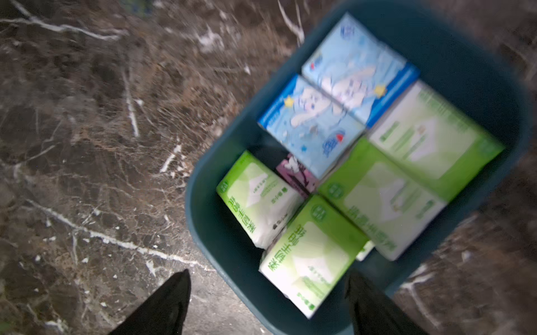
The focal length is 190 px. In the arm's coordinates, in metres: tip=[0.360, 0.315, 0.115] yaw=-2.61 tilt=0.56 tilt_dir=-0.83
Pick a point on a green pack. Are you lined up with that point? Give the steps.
Green pack: at (263, 203)
Spot straight below the gripper: (275, 247)
Gap right in the picture: about -0.010 m
Gap up in the picture: about 0.031 m
Picture right, in the arm's axes = (cos(yaw), sin(yaw)) = (cos(-2.61), sin(-2.61)) = (-0.862, -0.507)
Picture up, in the arm's axes = (-sin(yaw), cos(yaw)) = (0.507, -0.862)
Move = gap right * picture right + gap up * picture up = -0.010 * (-0.862, -0.507) + 0.031 * (0.507, -0.862) = (0.024, -0.022) m
New position = tip + move = (0.360, 0.315) + (0.024, -0.022) = (0.384, 0.293) m
Length of the move = sqrt(0.024^2 + (-0.022)^2) = 0.033 m
Lined up (within 0.02 m)? 0.033 >= 0.02, so no
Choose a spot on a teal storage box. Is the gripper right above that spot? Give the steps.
Teal storage box: at (461, 71)
Spot straight below the gripper: (275, 247)
Gap right in the picture: about 0.144 m
Gap up in the picture: about 0.129 m
Picture right, in the arm's axes = (cos(yaw), sin(yaw)) = (cos(-2.61), sin(-2.61)) = (-0.862, -0.507)
Picture up, in the arm's axes = (-sin(yaw), cos(yaw)) = (0.507, -0.862)
Move = gap right * picture right + gap up * picture up = 0.144 * (-0.862, -0.507) + 0.129 * (0.507, -0.862) = (-0.059, -0.184) m
New position = tip + move = (0.360, 0.315) + (-0.059, -0.184) = (0.301, 0.131) m
Length of the move = sqrt((-0.059)^2 + (-0.184)^2) = 0.193 m
Lined up (within 0.02 m)? 0.193 >= 0.02, so no
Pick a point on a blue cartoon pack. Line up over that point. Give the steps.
Blue cartoon pack: at (353, 65)
Spot straight below the gripper: (275, 247)
Gap right in the picture: about 0.062 m
Gap up in the picture: about 0.134 m
Picture right, in the arm's axes = (cos(yaw), sin(yaw)) = (cos(-2.61), sin(-2.61)) = (-0.862, -0.507)
Picture up, in the arm's axes = (-sin(yaw), cos(yaw)) = (0.507, -0.862)
Move = gap right * picture right + gap up * picture up = 0.062 * (-0.862, -0.507) + 0.134 * (0.507, -0.862) = (0.014, -0.147) m
New position = tip + move = (0.360, 0.315) + (0.014, -0.147) = (0.374, 0.168) m
Length of the move = sqrt(0.014^2 + (-0.147)^2) = 0.148 m
Lined up already (within 0.02 m)? 0.148 >= 0.02, so no
